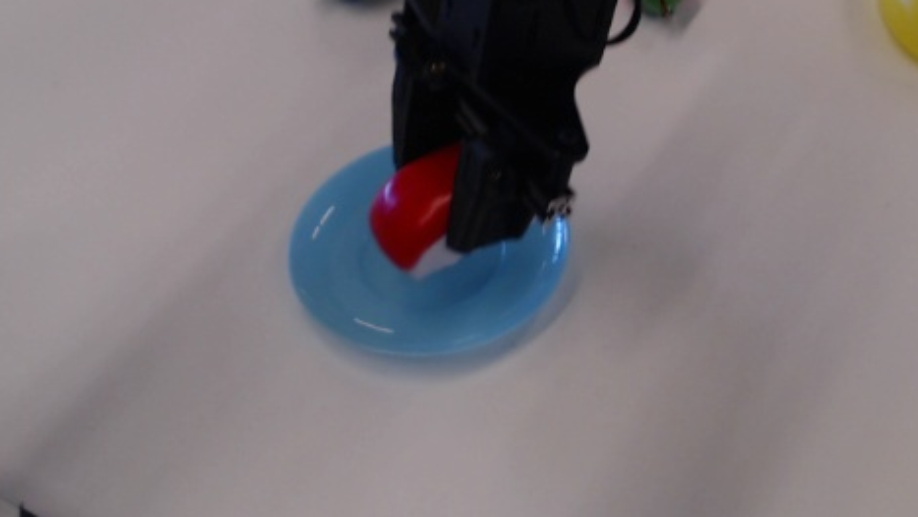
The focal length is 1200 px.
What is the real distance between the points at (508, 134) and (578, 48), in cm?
3.6
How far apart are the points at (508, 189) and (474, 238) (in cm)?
2.3
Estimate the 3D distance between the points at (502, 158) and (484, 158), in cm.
0.5
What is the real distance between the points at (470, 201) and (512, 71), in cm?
4.3
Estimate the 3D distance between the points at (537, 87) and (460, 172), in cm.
3.6
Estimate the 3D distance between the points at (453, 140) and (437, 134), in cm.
0.8
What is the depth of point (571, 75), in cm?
36.9
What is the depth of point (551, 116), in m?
0.352
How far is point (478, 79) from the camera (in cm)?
35.6
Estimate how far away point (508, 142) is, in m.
0.359
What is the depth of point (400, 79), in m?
0.393
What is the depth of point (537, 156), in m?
0.365
